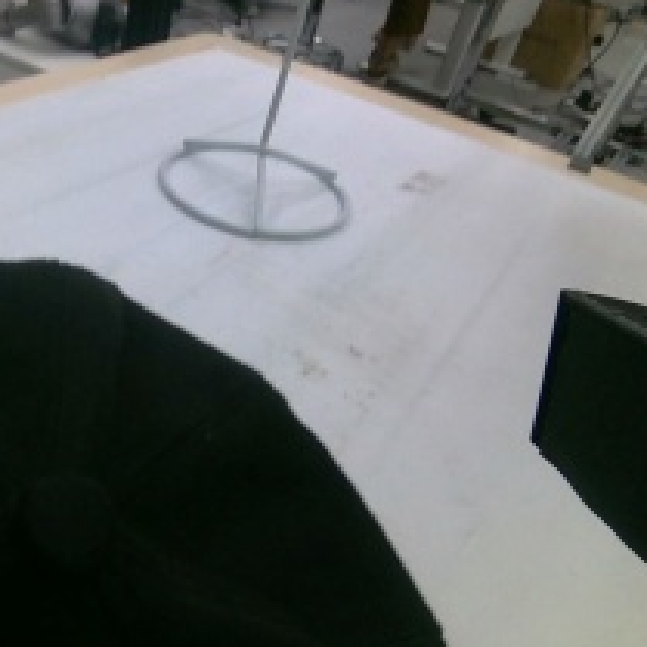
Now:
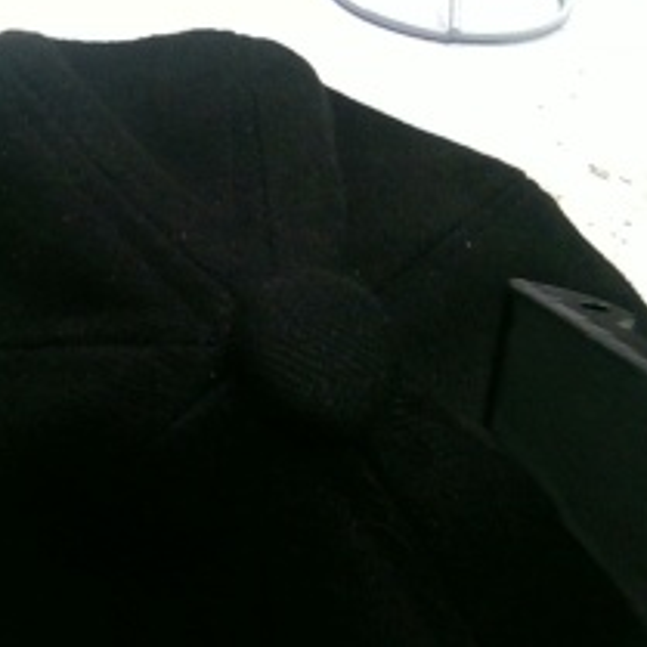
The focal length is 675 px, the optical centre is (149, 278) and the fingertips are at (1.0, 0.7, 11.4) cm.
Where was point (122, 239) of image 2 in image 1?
out of view
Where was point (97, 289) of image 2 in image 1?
out of view
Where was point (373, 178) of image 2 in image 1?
[154, 380]
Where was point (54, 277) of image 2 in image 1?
out of view
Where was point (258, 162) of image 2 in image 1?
[57, 383]
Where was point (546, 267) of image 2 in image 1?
[265, 450]
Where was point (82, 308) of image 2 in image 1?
out of view
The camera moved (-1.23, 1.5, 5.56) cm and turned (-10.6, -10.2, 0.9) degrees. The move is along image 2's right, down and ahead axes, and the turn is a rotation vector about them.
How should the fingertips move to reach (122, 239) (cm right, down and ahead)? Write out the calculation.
Same point in image 1: out of view, so can't triangulate
Depth by eye ~ 14.1 cm
Right of the camera = (x - centre x) * depth / focal length = (122 - 149) * 14.1 / 675 = -0.6 cm
Down from the camera = (y - centre y) * depth / focal length = (239 - 278) * 14.1 / 675 = -0.8 cm
From the fingertips = (right, down, depth) - fingertips = (-0.6, -0.8, 14.1) - (1.0, 0.7, 11.4) = (-1.6, -1.5, 2.7) cm
Between the fingers? no
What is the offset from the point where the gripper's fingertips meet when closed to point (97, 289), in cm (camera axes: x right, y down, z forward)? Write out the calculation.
Same point in image 1: out of view, so can't triangulate
Depth by eye ~ 13.6 cm
Right of the camera = (x - centre x) * depth / focal length = (97 - 149) * 13.6 / 675 = -1.0 cm
Down from the camera = (y - centre y) * depth / focal length = (289 - 278) * 13.6 / 675 = 0.2 cm
From the fingertips = (right, down, depth) - fingertips = (-1.0, 0.2, 13.6) - (1.0, 0.7, 11.4) = (-2.0, -0.5, 2.2) cm
Between the fingers? no
